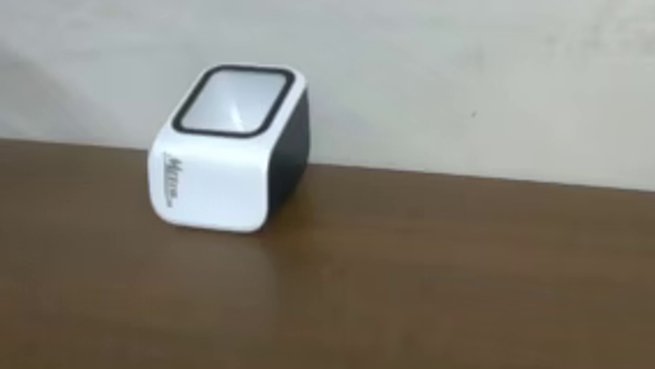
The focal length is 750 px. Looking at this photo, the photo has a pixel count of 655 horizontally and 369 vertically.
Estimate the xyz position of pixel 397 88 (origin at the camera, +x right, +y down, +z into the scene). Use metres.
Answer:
(0.060, -0.078, 0.627)

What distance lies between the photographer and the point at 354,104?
64.5 centimetres

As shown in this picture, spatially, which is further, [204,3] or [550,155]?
[204,3]

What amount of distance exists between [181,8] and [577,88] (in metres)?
0.332

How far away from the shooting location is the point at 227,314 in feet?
1.502

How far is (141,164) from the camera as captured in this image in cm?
68.6

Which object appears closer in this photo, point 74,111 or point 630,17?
point 630,17

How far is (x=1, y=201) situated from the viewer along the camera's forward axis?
0.628m

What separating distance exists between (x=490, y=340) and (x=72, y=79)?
47.4cm

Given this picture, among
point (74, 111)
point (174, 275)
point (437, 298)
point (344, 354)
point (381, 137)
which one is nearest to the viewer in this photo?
point (344, 354)

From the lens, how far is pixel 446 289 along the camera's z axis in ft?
1.526

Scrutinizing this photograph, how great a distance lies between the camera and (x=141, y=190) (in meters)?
0.633

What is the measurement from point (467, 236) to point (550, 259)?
65 mm

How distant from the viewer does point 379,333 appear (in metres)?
0.427

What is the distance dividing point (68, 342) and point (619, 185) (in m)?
0.424

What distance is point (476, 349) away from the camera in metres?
0.406

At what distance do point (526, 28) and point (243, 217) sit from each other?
0.258 metres

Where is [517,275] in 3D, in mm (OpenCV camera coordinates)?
(124, 59, 474)

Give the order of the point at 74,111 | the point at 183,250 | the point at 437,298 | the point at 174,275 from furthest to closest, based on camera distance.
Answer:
the point at 74,111 > the point at 183,250 > the point at 174,275 > the point at 437,298

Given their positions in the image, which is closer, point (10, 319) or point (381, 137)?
point (10, 319)

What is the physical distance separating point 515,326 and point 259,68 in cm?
30.0

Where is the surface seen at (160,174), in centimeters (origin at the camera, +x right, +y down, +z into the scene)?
(-11.4, -0.6, 55.7)

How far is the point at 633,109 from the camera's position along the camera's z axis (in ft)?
1.870
